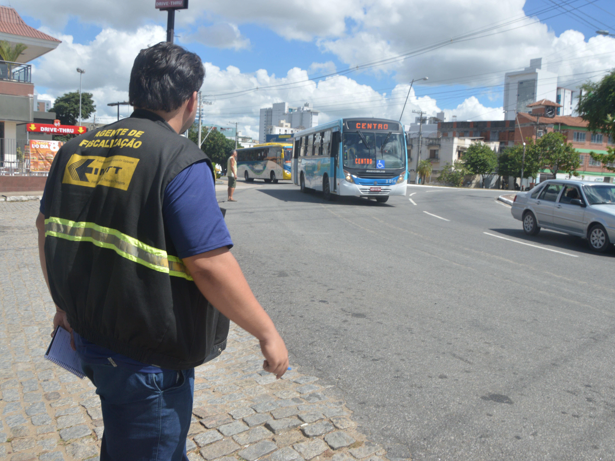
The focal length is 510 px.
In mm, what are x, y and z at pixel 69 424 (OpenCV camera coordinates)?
(-1487, 1210, 3206)

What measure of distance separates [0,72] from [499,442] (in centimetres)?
2708

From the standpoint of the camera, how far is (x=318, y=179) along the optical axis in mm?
21917

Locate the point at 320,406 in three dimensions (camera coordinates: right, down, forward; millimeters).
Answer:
(90, 1212, 3505)

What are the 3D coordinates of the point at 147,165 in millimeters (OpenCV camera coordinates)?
(-507, -206, 1624)

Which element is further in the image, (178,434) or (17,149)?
(17,149)

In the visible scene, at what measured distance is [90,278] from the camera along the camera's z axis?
5.77ft

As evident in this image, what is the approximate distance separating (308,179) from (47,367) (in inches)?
785

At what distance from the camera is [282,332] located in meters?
5.03

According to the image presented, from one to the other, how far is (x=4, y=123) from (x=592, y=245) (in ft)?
83.8

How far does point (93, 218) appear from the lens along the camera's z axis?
1.73 metres

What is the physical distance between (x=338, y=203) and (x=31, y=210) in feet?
34.2

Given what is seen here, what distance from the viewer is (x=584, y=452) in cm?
300

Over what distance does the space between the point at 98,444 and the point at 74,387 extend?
3.04ft

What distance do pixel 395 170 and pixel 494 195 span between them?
17012 millimetres

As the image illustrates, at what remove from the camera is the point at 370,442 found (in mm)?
3060

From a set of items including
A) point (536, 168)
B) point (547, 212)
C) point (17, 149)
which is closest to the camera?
point (547, 212)

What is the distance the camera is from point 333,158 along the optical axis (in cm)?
1958

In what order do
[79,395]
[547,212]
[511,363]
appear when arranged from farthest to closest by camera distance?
[547,212] > [511,363] > [79,395]

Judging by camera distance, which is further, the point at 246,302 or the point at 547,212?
the point at 547,212

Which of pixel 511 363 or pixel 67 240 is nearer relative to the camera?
pixel 67 240

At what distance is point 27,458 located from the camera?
2822 mm

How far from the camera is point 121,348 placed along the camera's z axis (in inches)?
68.1
